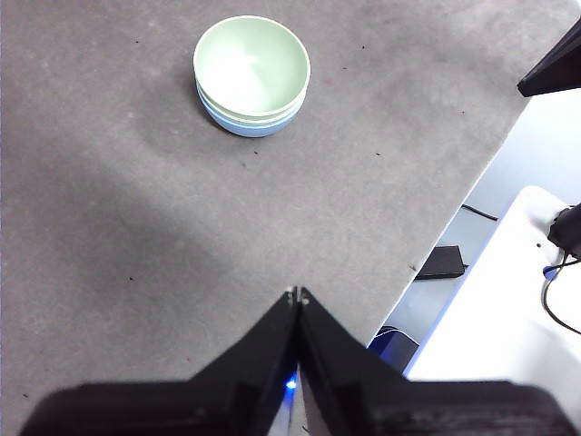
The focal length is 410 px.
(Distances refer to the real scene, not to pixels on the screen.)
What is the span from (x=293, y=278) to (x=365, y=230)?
11.2cm

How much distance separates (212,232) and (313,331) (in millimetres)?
411

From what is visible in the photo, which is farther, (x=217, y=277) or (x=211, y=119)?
(x=211, y=119)

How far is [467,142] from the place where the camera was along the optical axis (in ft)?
1.957

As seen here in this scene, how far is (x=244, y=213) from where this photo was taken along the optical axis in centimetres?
51.0

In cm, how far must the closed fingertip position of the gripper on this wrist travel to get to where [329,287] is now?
36.2

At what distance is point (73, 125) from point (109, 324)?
0.861ft

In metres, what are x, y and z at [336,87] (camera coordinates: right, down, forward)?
(0.057, -0.192, 0.605)

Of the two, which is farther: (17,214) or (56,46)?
(56,46)

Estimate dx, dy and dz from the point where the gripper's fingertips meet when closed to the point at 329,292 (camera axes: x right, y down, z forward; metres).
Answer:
(0.039, 0.060, 0.353)

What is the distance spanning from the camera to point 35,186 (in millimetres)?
492

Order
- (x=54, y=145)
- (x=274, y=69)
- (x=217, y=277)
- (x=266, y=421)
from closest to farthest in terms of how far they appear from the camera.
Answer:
(x=266, y=421) → (x=217, y=277) → (x=54, y=145) → (x=274, y=69)

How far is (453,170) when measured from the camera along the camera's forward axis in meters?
0.574

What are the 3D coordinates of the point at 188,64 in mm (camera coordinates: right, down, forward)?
(-155, -218, 588)

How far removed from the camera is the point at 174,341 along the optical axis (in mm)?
441

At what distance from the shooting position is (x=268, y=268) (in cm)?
48.7

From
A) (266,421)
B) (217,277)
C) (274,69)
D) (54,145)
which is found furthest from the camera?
(274,69)

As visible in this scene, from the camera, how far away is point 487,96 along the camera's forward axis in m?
0.634

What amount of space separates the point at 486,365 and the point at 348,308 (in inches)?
6.52

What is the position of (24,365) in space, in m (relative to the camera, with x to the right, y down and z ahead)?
(-0.276, 0.149, 0.417)

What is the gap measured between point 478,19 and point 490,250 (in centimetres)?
41.9

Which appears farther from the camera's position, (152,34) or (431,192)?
(152,34)

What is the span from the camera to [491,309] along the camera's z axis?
49.3 centimetres

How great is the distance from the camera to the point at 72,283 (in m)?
0.453

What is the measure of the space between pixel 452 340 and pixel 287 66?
1.314ft

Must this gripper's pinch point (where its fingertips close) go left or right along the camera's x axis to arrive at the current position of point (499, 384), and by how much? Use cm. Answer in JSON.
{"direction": "right", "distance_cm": 2.8}

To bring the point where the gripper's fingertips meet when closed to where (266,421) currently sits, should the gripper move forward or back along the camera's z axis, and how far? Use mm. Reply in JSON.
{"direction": "back", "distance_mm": 52}
